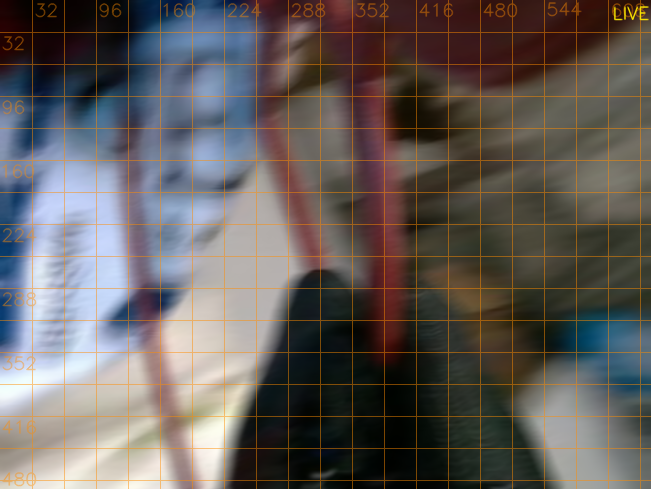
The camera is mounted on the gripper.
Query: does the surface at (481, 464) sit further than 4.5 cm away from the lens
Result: Yes
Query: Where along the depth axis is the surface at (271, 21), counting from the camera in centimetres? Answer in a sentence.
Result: The depth of the surface at (271, 21) is 10.4 cm.
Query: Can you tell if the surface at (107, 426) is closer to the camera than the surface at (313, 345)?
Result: No
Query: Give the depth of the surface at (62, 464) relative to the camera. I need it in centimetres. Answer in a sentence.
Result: From the viewpoint of this photo, the surface at (62, 464) is 25.6 cm away.
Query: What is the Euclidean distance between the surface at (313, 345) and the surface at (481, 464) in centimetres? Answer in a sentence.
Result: Between the surface at (313, 345) and the surface at (481, 464), the distance is 2.3 cm.
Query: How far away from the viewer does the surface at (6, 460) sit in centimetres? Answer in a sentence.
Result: The distance between the lens and the surface at (6, 460) is 24.2 cm.
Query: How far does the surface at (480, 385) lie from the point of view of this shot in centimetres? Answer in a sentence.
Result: The z-distance from the camera to the surface at (480, 385) is 6.6 cm.
